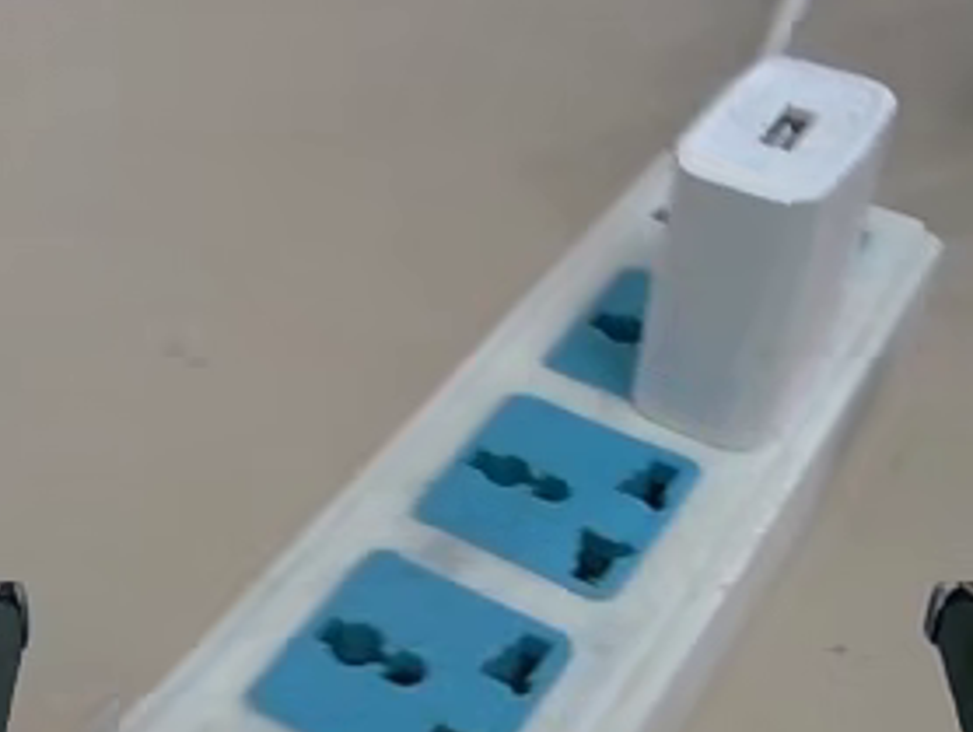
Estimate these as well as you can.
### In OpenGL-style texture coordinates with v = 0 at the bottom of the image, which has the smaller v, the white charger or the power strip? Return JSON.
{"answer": "the power strip"}

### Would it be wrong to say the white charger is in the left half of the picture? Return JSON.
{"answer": "yes"}

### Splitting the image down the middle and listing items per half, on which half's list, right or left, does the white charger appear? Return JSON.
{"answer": "right"}

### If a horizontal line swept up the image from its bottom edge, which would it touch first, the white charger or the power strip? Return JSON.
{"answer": "the power strip"}

